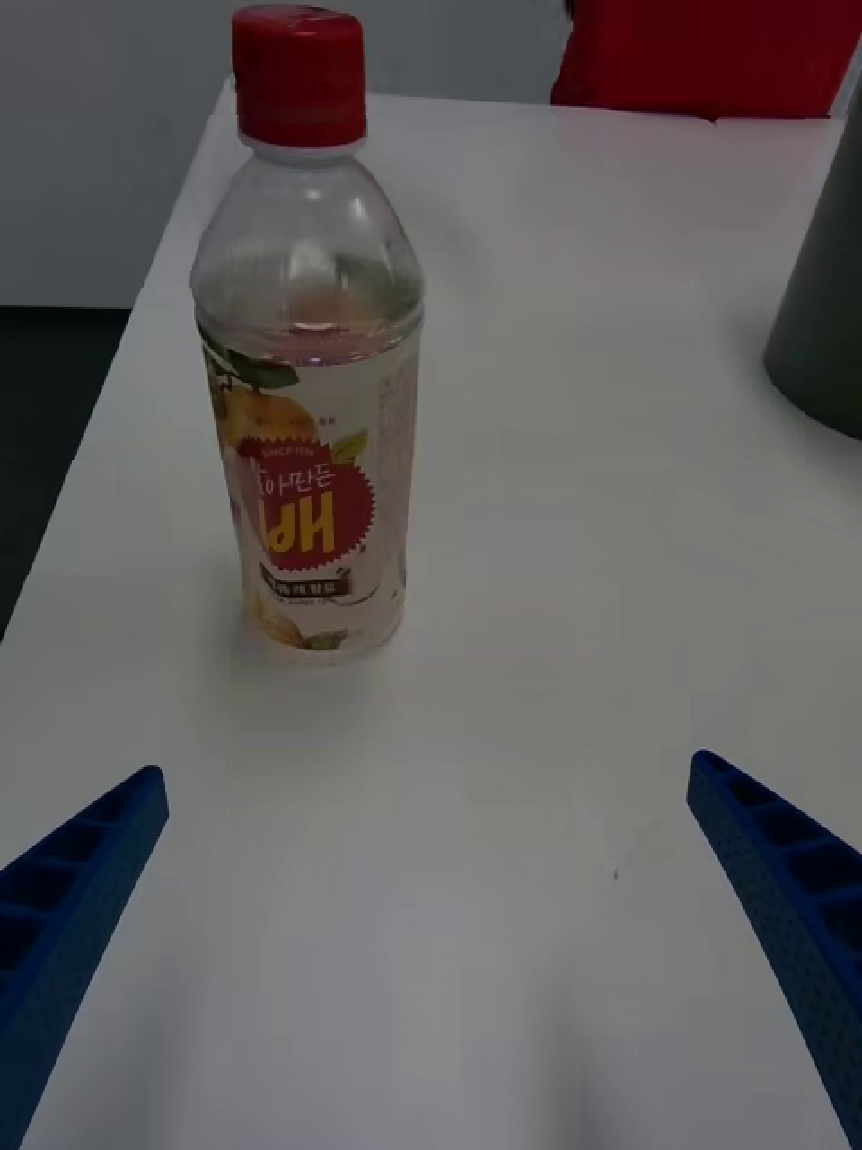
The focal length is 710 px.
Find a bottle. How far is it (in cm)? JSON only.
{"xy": [309, 306], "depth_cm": 17.8}
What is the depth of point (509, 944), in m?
0.218
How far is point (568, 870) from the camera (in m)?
0.236
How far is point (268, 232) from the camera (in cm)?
17.2
